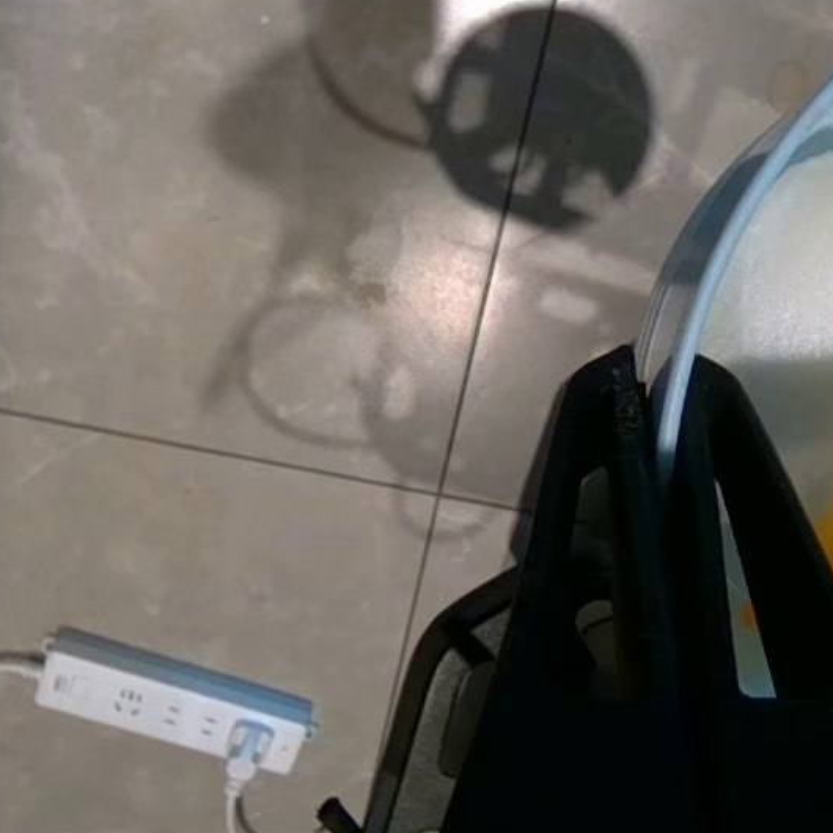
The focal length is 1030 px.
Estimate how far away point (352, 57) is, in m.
0.69
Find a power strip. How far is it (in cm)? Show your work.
Pixel: (112, 684)
Edge pixels: (44, 663), (308, 739)
Span in pixels = sqrt((308 - 44)^2 + (739 - 663)^2) = 275 px
Real span: about 21.8 cm
Distance = focal length * real span / span in pixels = 1030 * 21.8 / 275 = 81.7 cm
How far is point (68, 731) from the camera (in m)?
0.87
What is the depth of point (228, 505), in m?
0.81
